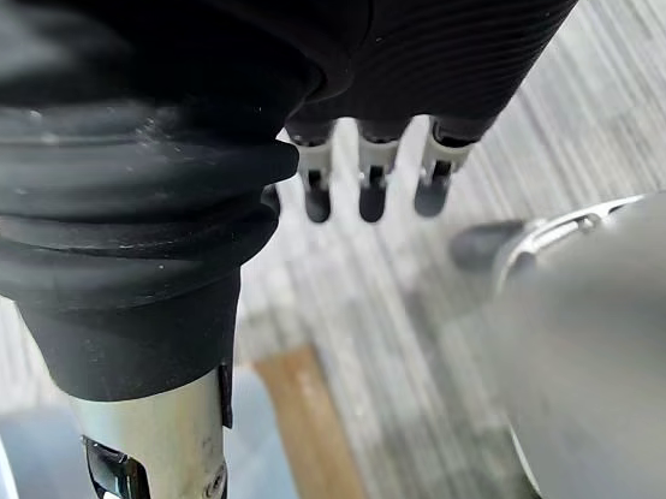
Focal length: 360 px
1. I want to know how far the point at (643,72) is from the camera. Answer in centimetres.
It's roughly 53.4 centimetres from the lens.
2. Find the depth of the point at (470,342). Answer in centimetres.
53.9 centimetres, roughly.
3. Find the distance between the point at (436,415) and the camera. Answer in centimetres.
Somewhere near 54.4 centimetres.
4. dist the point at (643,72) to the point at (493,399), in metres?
That's roughly 0.515 metres.
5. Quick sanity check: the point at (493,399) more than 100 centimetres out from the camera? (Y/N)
N.
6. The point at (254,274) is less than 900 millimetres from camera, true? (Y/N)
Y.
